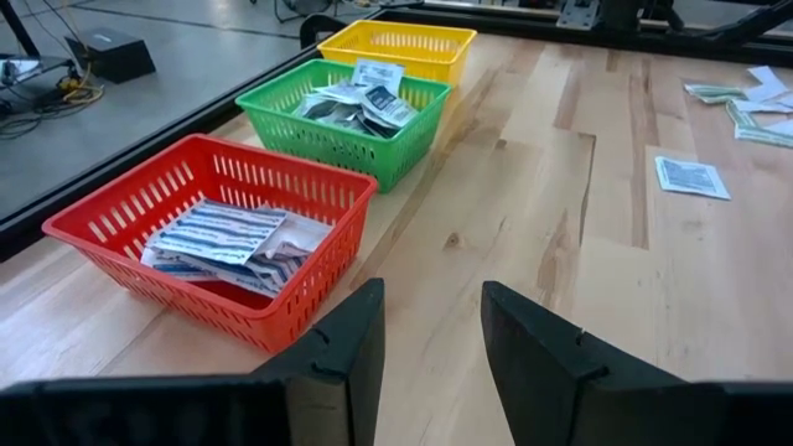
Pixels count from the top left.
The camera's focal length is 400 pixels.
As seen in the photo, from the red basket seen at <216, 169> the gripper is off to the right.
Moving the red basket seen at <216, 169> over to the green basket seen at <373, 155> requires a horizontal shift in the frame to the right.
